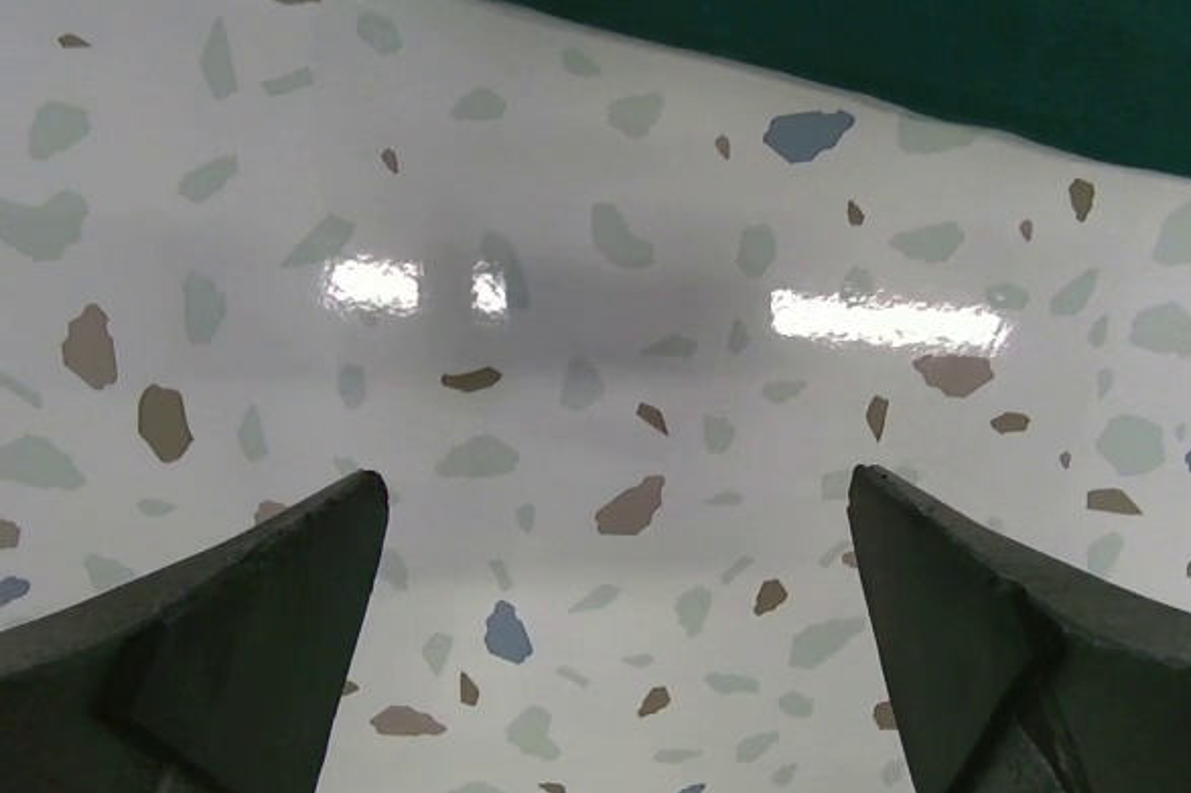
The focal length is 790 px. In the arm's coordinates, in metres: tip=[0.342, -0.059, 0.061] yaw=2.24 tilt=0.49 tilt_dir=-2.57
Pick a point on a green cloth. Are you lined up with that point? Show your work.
Green cloth: pixel (1098, 5)
Going straight down, the gripper lands at: (616, 377)
Offset right in the picture ≈ 0.102 m
Offset up in the picture ≈ 0.086 m
Picture right, in the arm's axes = (cos(yaw), sin(yaw)) = (cos(2.24), sin(2.24)) = (-0.620, 0.784)
Picture up, in the arm's axes = (-sin(yaw), cos(yaw)) = (-0.784, -0.620)
Move = offset right · picture right + offset up · picture up = 0.102 · (-0.620, 0.784) + 0.086 · (-0.784, -0.620) = (-0.131, 0.027) m
Target = tip + move = (0.342, -0.059) + (-0.131, 0.027) = (0.211, -0.032) m
Distance to move = √((-0.131)² + 0.027²) = 0.134 m
Lined up (within 0.02 m)? 0.134 ≥ 0.02, so no
